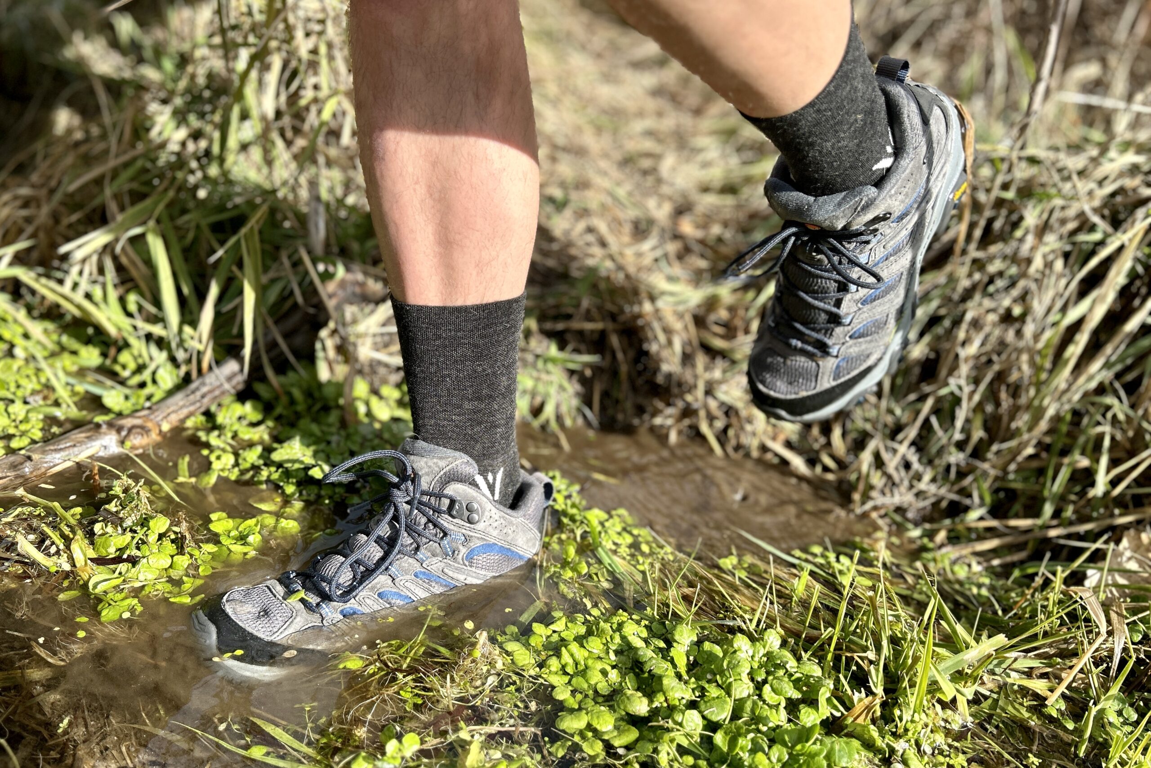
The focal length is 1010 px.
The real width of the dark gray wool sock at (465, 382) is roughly 7.9 cm.
